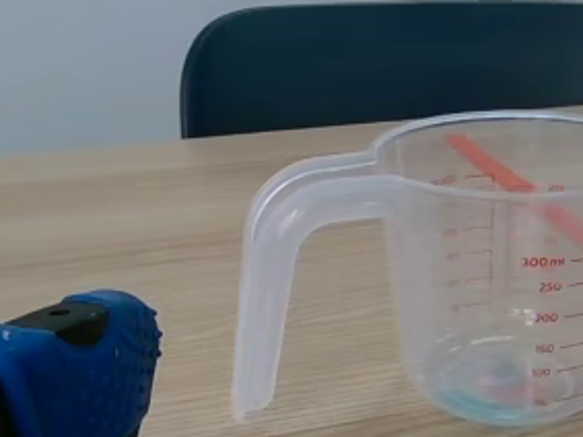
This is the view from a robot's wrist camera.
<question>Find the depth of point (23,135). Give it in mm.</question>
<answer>1589 mm</answer>
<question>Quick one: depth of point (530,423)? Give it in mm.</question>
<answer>254 mm</answer>
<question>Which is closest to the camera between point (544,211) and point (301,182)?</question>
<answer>point (544,211)</answer>
